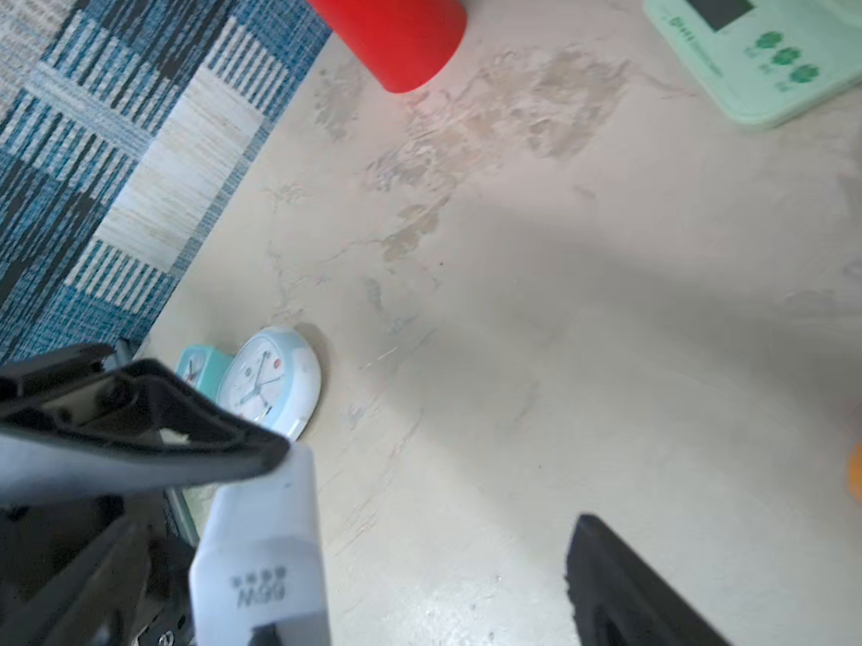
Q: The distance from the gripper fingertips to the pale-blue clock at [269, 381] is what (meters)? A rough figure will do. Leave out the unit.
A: 0.34
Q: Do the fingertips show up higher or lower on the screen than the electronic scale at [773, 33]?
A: lower
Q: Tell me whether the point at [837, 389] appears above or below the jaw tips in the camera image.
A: above
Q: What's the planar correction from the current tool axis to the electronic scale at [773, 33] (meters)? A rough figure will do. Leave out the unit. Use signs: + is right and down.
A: [0.23, -0.07]
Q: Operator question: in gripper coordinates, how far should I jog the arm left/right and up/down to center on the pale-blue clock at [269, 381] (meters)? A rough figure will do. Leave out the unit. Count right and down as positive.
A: [-0.08, 0.18]
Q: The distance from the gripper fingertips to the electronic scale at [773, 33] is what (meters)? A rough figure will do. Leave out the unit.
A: 0.34
